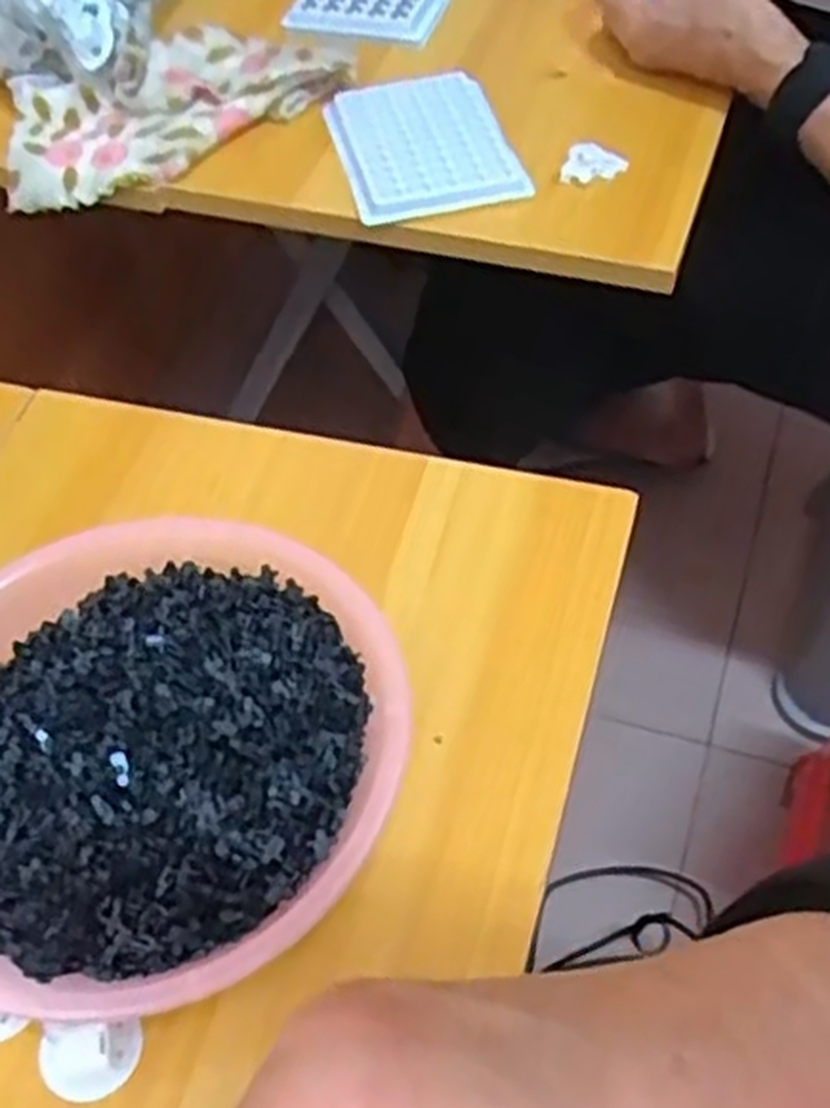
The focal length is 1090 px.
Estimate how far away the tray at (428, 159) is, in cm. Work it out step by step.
Opposite edges: (324, 107), (534, 193)
Real size ≈ 13.2 cm
Size in pixels = sqrt((534 - 324)^2 + (193 - 107)^2) = 227 px
Depth = focal length * real size / size in pixels = 1090 * 13.2 / 227 = 63.4 cm
